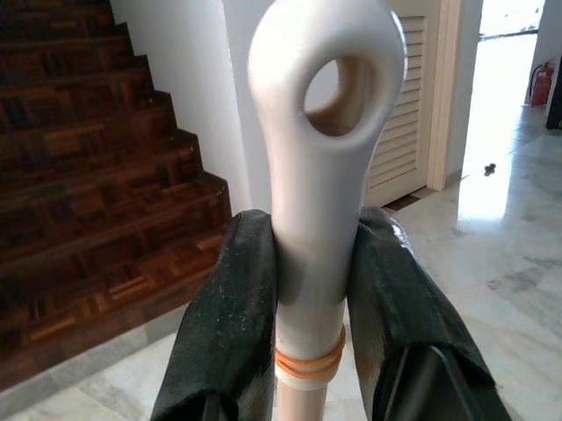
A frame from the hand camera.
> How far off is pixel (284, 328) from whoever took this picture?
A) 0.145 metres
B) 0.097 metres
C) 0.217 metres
B
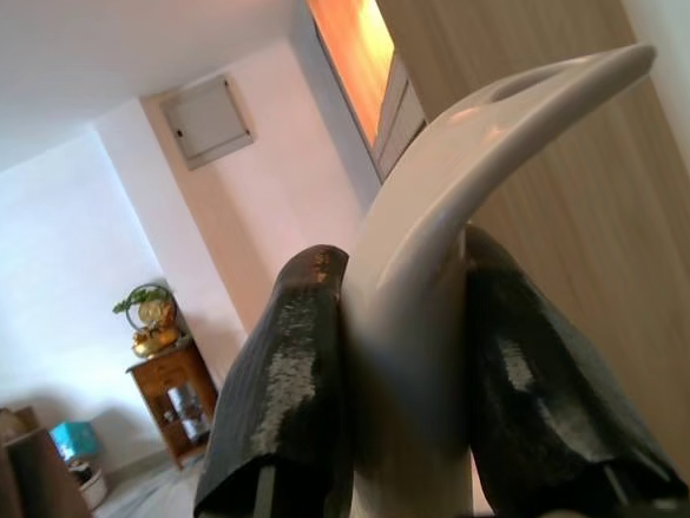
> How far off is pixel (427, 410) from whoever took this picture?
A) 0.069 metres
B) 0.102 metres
A
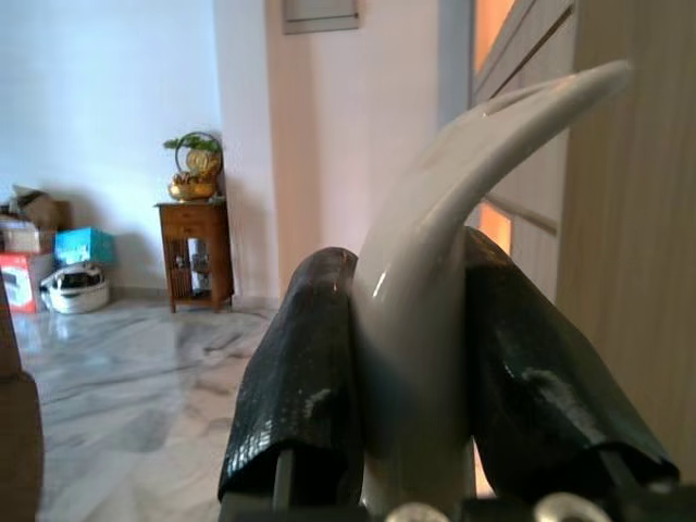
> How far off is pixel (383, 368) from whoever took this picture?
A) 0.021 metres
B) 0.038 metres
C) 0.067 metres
C
